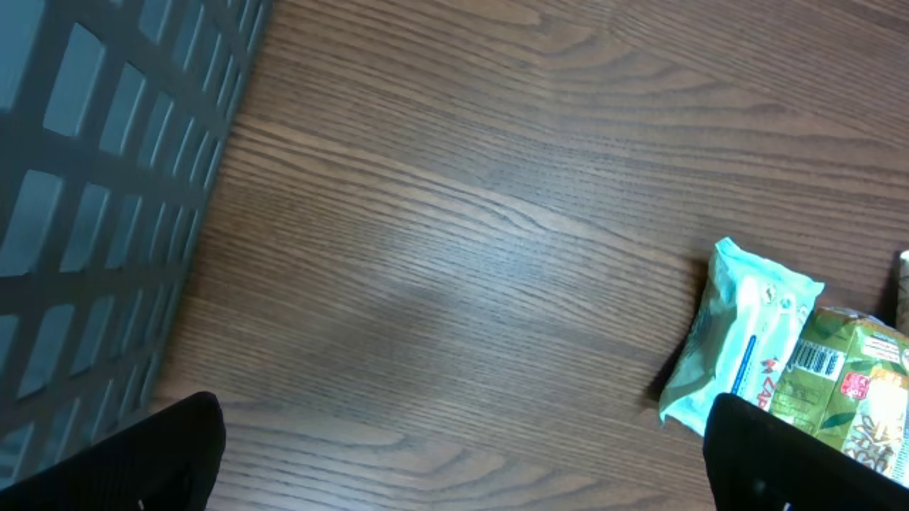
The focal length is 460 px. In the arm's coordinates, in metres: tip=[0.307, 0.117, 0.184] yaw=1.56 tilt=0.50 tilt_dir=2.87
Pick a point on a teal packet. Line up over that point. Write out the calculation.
Teal packet: at (759, 297)
Spot straight below the gripper: (411, 318)
Error right in the image ≈ 0.213 m
Error up in the image ≈ 0.016 m
Image right, in the arm's axes = (cos(yaw), sin(yaw)) = (cos(1.56), sin(1.56)) = (0.011, 1.000)
Image up, in the arm's axes = (-sin(yaw), cos(yaw)) = (-1.000, 0.011)
Move = error right · image right + error up · image up = 0.213 · (0.011, 1.000) + 0.016 · (-1.000, 0.011) = (-0.014, 0.213) m
Target = tip + move = (0.307, 0.117) + (-0.014, 0.213) = (0.293, 0.330) m
Length of the move = √((-0.014)² + 0.213²) = 0.213 m
Already lined up (within 0.02 m)? 0.213 ≥ 0.02, so no
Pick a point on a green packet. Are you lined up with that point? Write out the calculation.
Green packet: at (841, 398)
Spot straight below the gripper: (411, 318)
Error right in the image ≈ 0.273 m
Error up in the image ≈ -0.048 m
Image right, in the arm's axes = (cos(yaw), sin(yaw)) = (cos(1.56), sin(1.56)) = (0.011, 1.000)
Image up, in the arm's axes = (-sin(yaw), cos(yaw)) = (-1.000, 0.011)
Move = error right · image right + error up · image up = 0.273 · (0.011, 1.000) + (-0.048) · (-1.000, 0.011) = (0.051, 0.272) m
Target = tip + move = (0.307, 0.117) + (0.051, 0.272) = (0.358, 0.389) m
Length of the move = √(0.051² + 0.272²) = 0.277 m
Lined up (within 0.02 m)? 0.277 ≥ 0.02, so no
